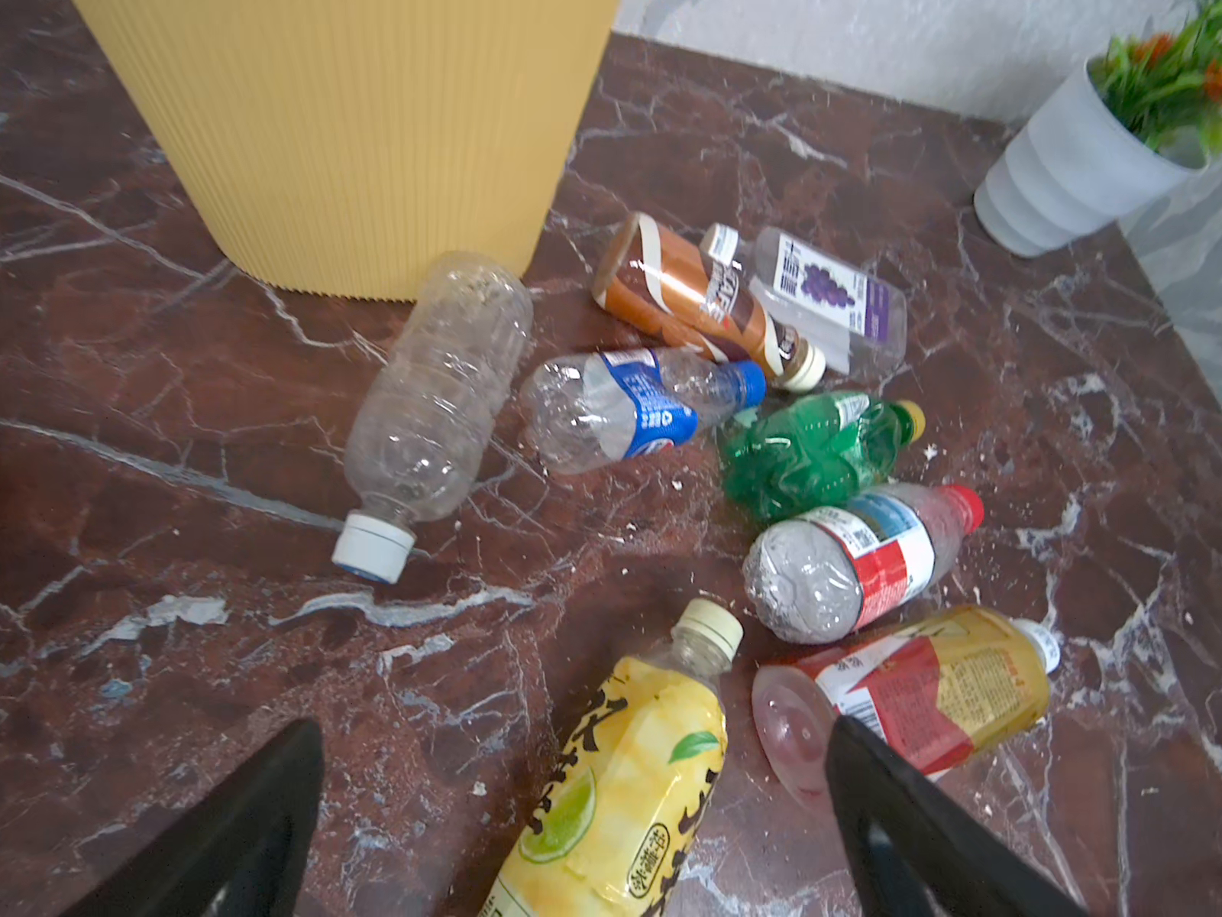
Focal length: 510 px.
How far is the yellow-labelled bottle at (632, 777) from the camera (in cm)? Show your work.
True size ≈ 6.3 cm
Edges: (565, 743), (702, 814)
Size in pixels = √((702 − 565)² + (814 − 743)²) = 154 px
Depth = focal length × true size ÷ size in pixels = 510 × 6.3 ÷ 154 = 20.9 cm
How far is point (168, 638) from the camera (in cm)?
23.2
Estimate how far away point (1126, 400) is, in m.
0.483
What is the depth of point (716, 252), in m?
0.354
